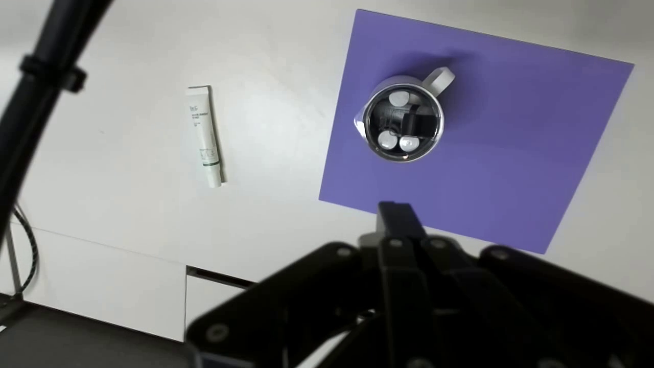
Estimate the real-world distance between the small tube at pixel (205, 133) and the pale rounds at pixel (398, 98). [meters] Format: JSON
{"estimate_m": 0.281}

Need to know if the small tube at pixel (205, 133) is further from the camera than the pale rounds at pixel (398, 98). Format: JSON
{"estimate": true}

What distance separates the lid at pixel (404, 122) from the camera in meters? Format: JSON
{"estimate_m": 0.399}

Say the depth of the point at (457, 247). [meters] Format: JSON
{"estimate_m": 0.127}

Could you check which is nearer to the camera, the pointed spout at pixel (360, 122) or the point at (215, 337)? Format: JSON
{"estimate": "point at (215, 337)"}

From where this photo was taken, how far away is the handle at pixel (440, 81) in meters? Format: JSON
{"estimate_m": 0.389}

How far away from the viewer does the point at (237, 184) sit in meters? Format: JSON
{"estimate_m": 0.565}

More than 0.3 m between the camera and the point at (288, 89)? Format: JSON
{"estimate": true}

